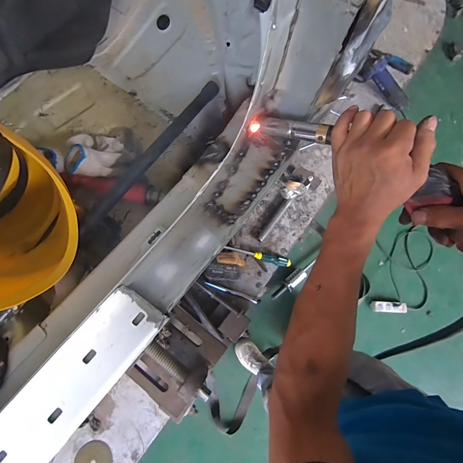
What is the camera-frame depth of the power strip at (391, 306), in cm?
132.0
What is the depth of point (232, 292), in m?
0.809
